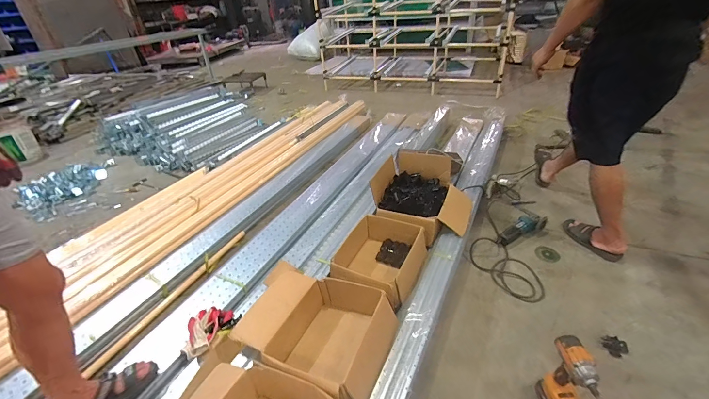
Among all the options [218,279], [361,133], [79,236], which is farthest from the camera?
[361,133]

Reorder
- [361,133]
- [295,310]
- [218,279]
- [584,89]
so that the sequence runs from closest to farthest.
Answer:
[295,310] < [584,89] < [218,279] < [361,133]

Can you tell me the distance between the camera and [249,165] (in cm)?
205.8

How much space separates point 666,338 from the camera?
3.790ft

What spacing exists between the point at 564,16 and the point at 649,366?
1.237 meters

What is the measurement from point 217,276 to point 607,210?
1.650m

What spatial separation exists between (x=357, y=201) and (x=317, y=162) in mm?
677

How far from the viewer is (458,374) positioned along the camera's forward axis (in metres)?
1.065

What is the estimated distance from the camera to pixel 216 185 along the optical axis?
1860mm

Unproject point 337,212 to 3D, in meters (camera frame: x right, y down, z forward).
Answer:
(-0.088, 0.066, 1.691)

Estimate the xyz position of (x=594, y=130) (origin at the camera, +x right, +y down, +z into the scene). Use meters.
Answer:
(0.892, -0.257, 1.225)

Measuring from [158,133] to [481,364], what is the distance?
2.593 meters

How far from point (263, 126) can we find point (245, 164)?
80.3 centimetres

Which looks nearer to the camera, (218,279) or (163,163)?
(218,279)

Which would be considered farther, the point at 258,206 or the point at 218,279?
the point at 258,206

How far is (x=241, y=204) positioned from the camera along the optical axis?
1.812 m

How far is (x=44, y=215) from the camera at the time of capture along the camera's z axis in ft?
6.470

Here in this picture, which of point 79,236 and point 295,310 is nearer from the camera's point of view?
point 295,310

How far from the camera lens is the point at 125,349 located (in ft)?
3.937

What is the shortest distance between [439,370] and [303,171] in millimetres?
1460

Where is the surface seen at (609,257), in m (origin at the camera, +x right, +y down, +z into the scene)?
(1.108, 0.254, 1.434)

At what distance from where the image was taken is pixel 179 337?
1.141 m

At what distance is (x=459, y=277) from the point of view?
144.3 centimetres
